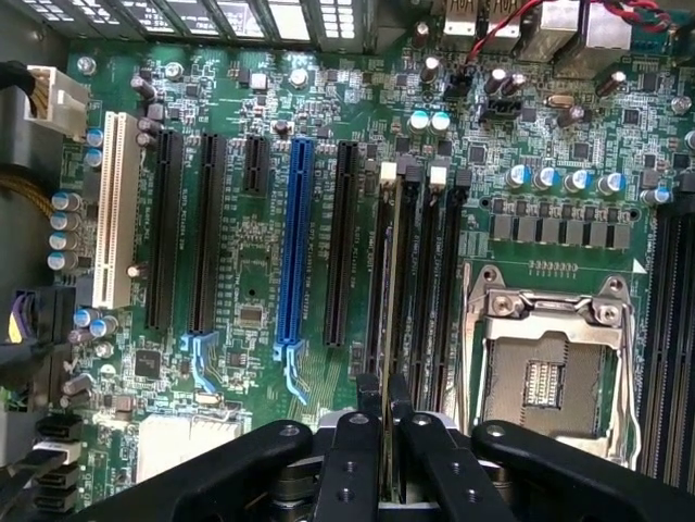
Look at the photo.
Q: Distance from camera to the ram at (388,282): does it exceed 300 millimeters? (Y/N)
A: N.
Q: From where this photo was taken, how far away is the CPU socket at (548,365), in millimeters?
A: 189 millimeters.
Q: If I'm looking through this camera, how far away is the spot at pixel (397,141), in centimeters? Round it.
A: 19 centimeters.
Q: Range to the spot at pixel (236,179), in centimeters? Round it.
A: 20 centimeters.
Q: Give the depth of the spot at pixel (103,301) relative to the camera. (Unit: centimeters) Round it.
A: 18 centimeters.
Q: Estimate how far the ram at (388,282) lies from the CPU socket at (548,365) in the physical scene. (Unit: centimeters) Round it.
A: 8 centimeters.
